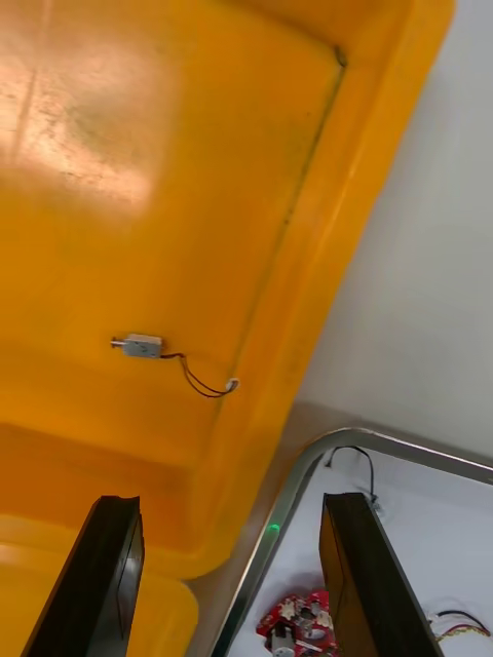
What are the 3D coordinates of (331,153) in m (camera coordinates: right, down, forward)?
(0.049, -0.085, 0.207)

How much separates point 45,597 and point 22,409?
14.6cm

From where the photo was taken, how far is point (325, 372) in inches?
10.27

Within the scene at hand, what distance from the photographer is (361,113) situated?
176mm

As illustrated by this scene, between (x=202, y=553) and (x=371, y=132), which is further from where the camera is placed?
(x=202, y=553)

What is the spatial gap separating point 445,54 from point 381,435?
22.1cm

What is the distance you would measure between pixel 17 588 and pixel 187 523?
0.155 meters

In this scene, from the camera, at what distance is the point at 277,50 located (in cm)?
21.5

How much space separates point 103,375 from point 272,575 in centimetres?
19.3

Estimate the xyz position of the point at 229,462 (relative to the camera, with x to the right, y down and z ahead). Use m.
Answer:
(-0.004, 0.073, 0.203)

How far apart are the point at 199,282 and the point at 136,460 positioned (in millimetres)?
123

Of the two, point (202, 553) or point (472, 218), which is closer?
point (202, 553)

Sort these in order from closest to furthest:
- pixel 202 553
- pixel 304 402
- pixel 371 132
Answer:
pixel 371 132
pixel 202 553
pixel 304 402

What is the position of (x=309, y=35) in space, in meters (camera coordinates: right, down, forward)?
(0.039, -0.152, 0.213)

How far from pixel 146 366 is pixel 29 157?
13.4cm

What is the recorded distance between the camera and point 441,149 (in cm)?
23.5

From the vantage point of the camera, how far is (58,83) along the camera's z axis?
209 millimetres

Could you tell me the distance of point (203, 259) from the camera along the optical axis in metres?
0.237

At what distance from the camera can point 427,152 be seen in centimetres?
23.5

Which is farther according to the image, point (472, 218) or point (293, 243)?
point (472, 218)

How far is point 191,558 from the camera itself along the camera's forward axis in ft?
0.675

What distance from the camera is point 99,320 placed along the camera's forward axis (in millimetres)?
239

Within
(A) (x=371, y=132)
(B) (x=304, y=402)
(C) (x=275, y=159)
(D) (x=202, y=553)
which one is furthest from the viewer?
(B) (x=304, y=402)
